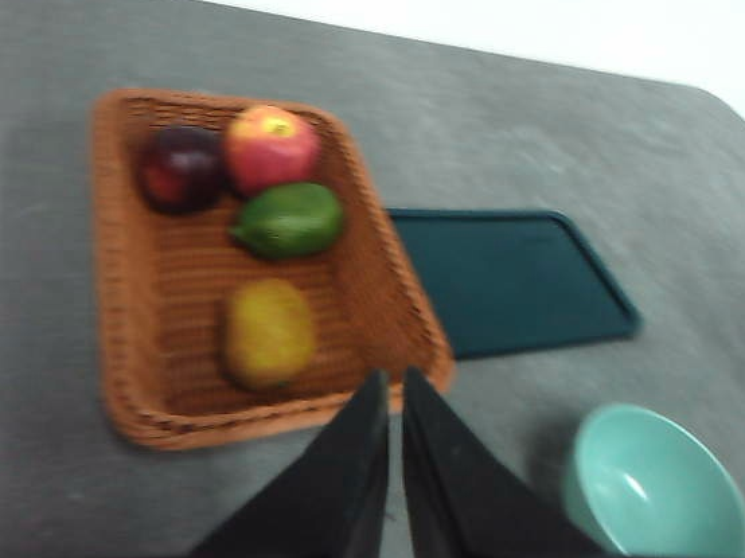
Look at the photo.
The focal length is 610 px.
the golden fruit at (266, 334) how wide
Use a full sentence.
The width of the golden fruit at (266, 334) is 5.4 centimeters.
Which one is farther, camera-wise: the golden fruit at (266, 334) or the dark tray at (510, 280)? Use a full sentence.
Of the golden fruit at (266, 334) and the dark tray at (510, 280), the camera is farther from the dark tray.
